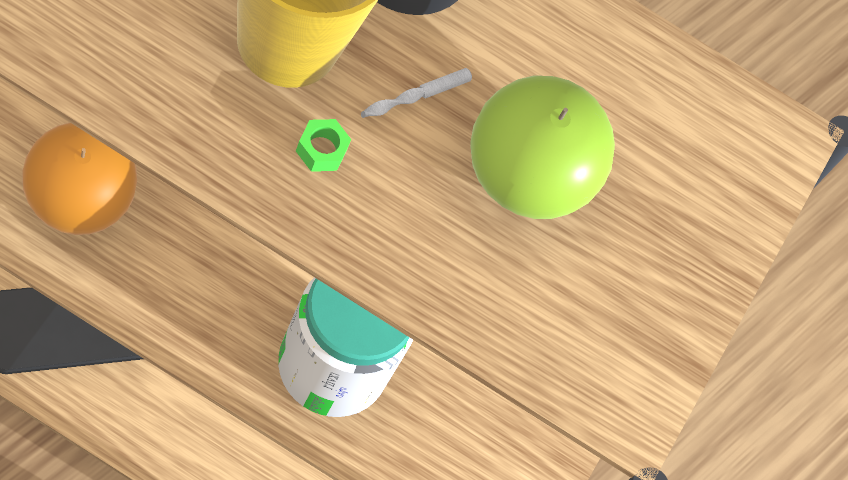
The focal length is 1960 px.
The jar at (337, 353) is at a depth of 123 cm.
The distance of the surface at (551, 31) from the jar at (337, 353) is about 24 cm.
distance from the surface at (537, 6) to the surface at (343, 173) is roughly 17 cm
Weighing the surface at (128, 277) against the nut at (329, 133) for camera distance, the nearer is the nut at (329, 133).
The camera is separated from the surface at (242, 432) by 160 cm.
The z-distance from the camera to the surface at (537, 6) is 117 cm.
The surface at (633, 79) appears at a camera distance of 116 cm.
